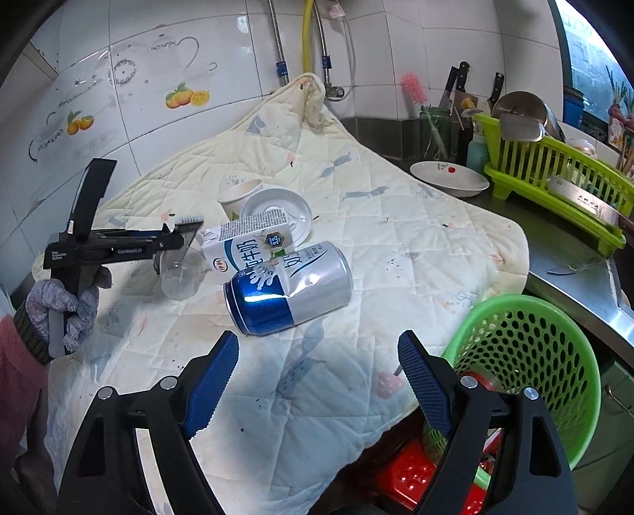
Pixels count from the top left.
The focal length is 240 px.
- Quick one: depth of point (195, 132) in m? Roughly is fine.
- 0.42 metres.
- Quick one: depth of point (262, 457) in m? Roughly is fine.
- 0.14 metres.
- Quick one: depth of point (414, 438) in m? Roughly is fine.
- 0.34 metres.
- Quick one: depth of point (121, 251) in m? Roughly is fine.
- 0.18 metres.
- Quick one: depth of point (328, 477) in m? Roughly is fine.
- 0.14 metres.
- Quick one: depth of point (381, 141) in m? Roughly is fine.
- 0.65 metres.
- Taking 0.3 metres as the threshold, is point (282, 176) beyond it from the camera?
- Yes.
